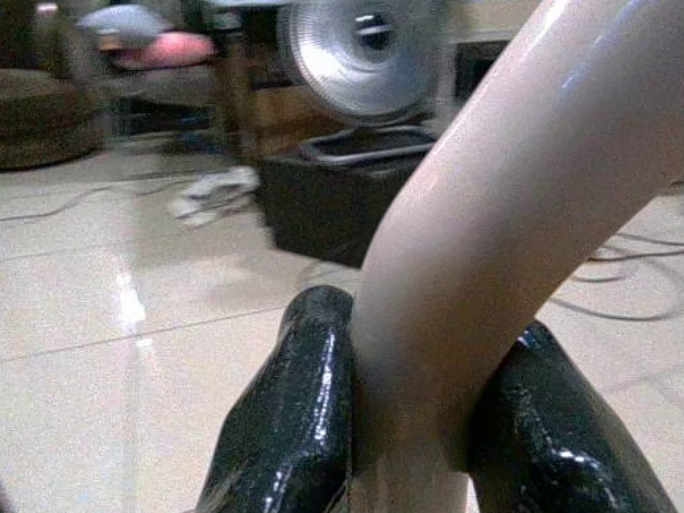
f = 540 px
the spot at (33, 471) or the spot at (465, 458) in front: The spot at (465, 458).
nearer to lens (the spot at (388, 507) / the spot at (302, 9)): The spot at (388, 507).
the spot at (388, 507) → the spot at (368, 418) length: 0.8 inches.
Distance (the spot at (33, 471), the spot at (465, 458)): 42.9 inches.
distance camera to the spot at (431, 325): 2.5 inches.
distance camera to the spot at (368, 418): 2.8 inches.
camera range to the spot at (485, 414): 2.6 inches.
